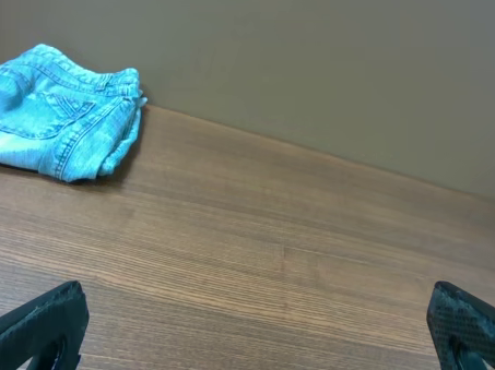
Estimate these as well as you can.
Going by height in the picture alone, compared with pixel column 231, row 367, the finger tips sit higher.
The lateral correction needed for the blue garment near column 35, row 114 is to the left.
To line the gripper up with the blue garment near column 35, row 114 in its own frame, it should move 27 centimeters to the left and 5 centimeters down.
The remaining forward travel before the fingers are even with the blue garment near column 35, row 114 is 34 centimeters.
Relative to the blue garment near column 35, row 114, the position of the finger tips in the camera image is lower.
